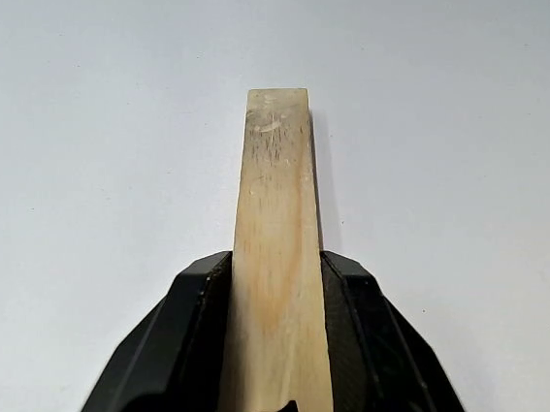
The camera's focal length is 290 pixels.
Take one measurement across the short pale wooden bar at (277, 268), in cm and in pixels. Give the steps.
True span ≈ 2.8 cm
Edge pixels: (232, 271), (320, 266)
Span in the image = √((320 - 232)² + (271 - 266)²) = 88 px
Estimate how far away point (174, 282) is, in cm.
7.4
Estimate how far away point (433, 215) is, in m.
0.11
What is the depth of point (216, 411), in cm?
7.5
